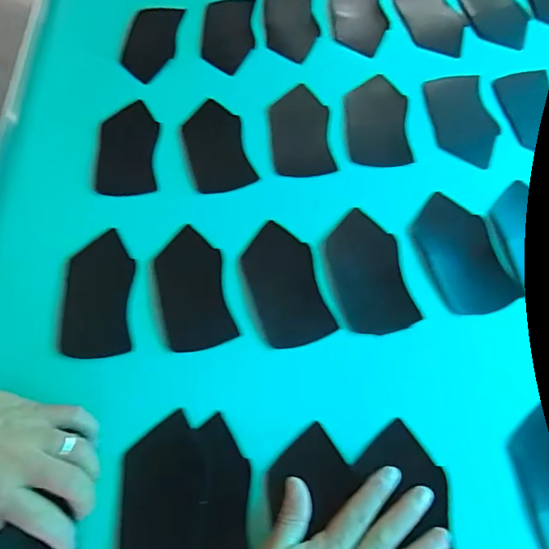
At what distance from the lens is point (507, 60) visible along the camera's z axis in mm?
588

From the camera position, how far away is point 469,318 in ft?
1.43

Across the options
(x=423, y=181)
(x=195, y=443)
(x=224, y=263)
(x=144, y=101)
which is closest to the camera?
(x=195, y=443)

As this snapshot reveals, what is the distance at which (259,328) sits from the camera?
0.43 metres

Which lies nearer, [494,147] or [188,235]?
[188,235]

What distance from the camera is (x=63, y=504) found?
1.071ft

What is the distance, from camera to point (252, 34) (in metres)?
0.60

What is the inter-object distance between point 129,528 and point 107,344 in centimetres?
15.5

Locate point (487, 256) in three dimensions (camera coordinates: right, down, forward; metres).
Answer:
(0.216, -0.019, 0.467)

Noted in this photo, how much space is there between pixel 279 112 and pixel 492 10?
371 mm

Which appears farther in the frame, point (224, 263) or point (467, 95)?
point (467, 95)

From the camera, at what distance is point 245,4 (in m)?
0.63

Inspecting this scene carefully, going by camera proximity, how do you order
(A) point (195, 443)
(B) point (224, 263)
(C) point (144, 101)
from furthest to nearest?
(C) point (144, 101) → (B) point (224, 263) → (A) point (195, 443)

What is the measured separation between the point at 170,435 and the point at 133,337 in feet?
0.32

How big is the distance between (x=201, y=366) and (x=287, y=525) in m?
0.15

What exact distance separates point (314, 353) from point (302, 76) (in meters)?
0.35

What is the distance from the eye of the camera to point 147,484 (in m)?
0.38

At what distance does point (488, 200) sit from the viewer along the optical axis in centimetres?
49.2

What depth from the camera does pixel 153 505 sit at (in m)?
0.37

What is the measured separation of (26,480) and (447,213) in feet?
1.46

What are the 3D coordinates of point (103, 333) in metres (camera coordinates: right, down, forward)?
(-0.161, 0.056, 0.434)

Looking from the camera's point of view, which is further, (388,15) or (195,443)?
(388,15)

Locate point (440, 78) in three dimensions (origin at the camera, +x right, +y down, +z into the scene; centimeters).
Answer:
(20.6, -24.3, 57.2)
